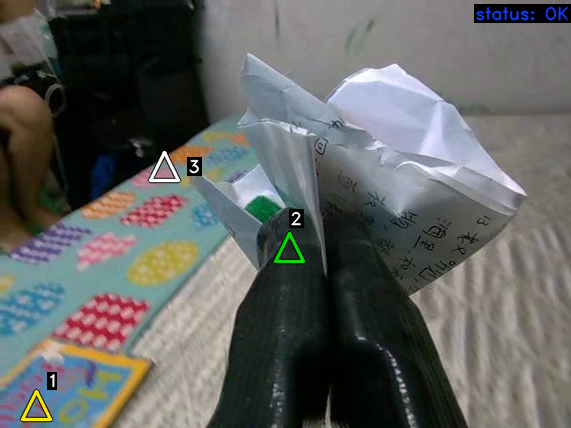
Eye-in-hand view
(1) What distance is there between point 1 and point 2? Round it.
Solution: Roughly 21 inches.
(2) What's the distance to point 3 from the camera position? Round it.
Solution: Roughly 43 inches.
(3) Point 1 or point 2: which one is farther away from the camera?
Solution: Point 1.
